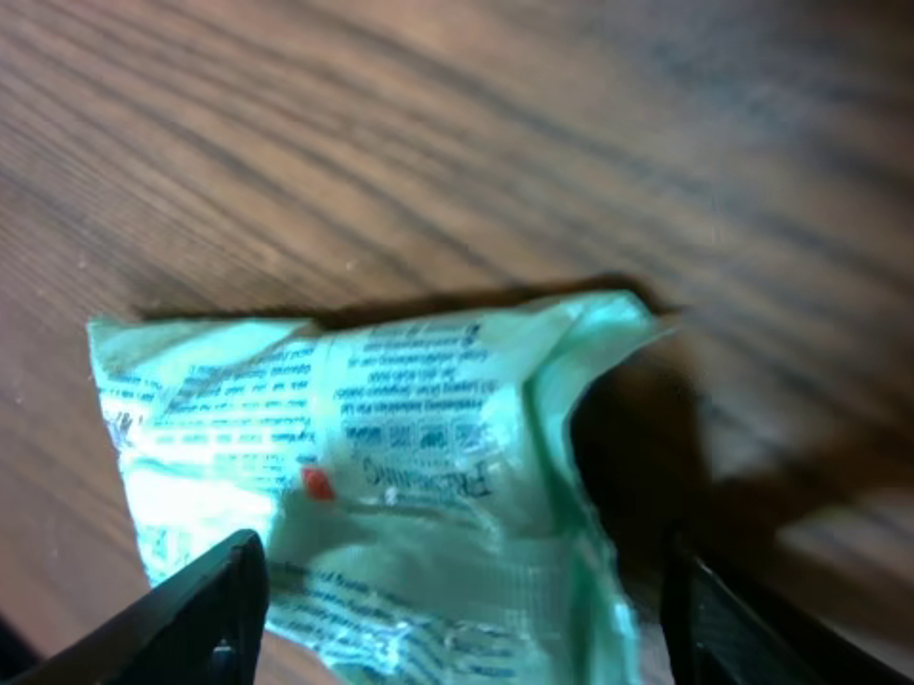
**Question:** Horizontally speaking, is the green packet at (368, 440) right of the tool tip? Write 1 for yes and 0 for no.
**Answer:** 0

